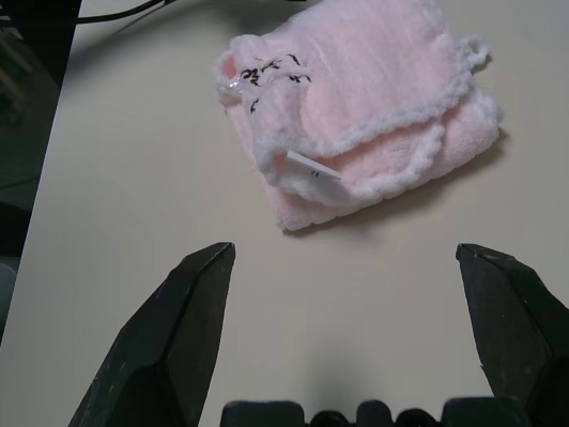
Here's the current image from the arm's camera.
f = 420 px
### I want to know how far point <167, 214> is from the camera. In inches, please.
about 9.7in

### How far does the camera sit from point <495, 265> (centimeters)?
about 10.0cm

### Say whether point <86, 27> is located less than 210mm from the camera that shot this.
no

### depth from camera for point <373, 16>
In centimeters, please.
about 24.2cm

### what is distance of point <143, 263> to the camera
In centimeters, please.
about 22.9cm

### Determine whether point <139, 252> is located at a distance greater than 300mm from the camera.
no

